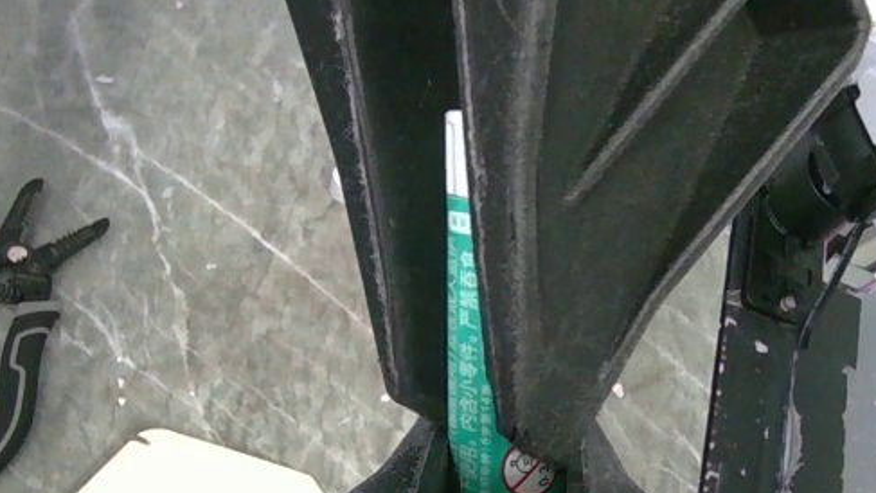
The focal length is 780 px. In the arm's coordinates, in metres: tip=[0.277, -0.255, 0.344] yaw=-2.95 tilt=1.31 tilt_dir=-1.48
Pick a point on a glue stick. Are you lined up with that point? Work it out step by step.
Glue stick: at (466, 346)
Spot straight below the gripper: (520, 423)
Error right in the picture ≈ -0.020 m
Error up in the picture ≈ -0.002 m
Picture right, in the arm's axes = (cos(yaw), sin(yaw)) = (cos(-2.95), sin(-2.95)) = (-0.982, -0.190)
Picture up, in the arm's axes = (-sin(yaw), cos(yaw)) = (0.190, -0.982)
Move = error right × picture right + error up × picture up = -0.020 × (-0.982, -0.190) + (-0.002) × (0.190, -0.982) = (0.019, 0.006) m
Target = tip + move = (0.277, -0.255) + (0.019, 0.006) = (0.296, -0.249) m
Distance to move = √(0.019² + 0.006²) = 0.01992 m
Lined up (within 0.02 m)? 0.01992 < 0.02, so yes
